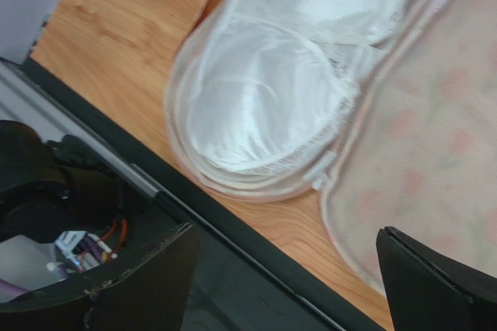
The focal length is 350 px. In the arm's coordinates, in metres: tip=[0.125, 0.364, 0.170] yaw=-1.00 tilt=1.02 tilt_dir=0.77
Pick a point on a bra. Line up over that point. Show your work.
Bra: at (262, 97)
Where the gripper would land: (344, 233)
Error right in the image ≈ -0.059 m
Error up in the image ≈ 0.113 m
Image right, in the arm's axes = (cos(yaw), sin(yaw)) = (cos(-1.00), sin(-1.00)) = (0.540, -0.841)
Image up, in the arm's axes = (-sin(yaw), cos(yaw)) = (0.841, 0.540)
Move = error right × image right + error up × image up = -0.059 × (0.540, -0.841) + 0.113 × (0.841, 0.540) = (0.063, 0.111) m
Goal = tip + move = (0.125, 0.364) + (0.063, 0.111) = (0.188, 0.475) m
Length of the move = √(0.063² + 0.111²) = 0.128 m
Lined up before moving (within 0.02 m)? 0.128 ≥ 0.02, so no
